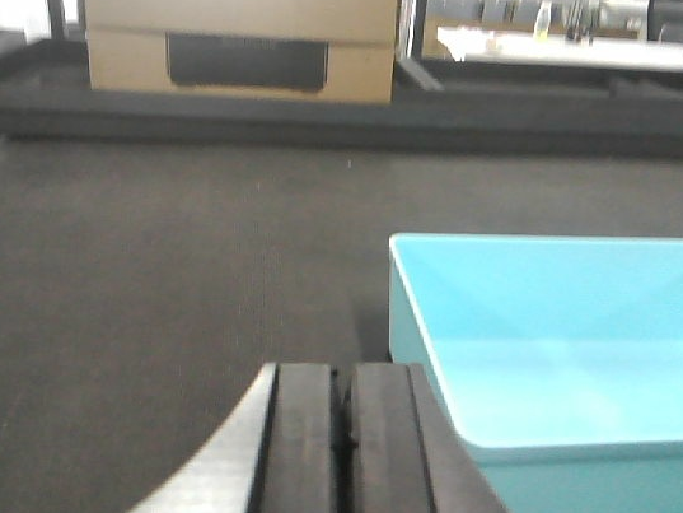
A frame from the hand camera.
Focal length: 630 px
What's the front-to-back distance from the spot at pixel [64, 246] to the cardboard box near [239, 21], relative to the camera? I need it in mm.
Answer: 242 mm
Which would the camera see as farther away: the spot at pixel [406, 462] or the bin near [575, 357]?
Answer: the bin near [575, 357]
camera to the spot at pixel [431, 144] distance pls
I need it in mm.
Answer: 1012 mm
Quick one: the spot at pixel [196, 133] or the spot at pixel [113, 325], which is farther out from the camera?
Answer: the spot at pixel [196, 133]
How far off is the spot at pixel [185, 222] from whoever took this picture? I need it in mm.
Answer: 706 mm
